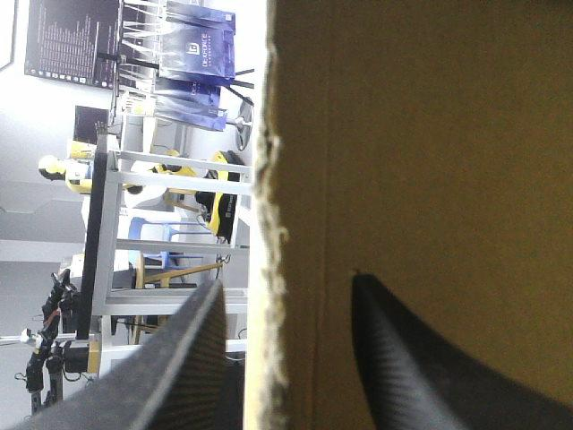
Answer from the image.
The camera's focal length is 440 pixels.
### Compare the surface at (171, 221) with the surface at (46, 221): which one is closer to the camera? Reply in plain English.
Of the surface at (46, 221) and the surface at (171, 221), the one nearer the lens is the surface at (171, 221).

